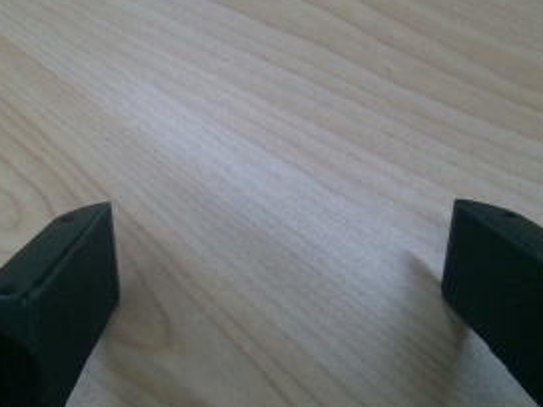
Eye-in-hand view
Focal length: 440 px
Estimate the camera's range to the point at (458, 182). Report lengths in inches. It's about 4.8 inches away.
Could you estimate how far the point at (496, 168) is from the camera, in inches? It's roughly 4.9 inches from the lens.
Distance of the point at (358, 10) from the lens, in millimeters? 153 millimeters.
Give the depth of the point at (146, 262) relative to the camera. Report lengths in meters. The depth is 0.106 meters.
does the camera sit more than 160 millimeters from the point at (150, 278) no
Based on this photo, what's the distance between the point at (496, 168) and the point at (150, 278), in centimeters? About 9.8 centimeters apart.
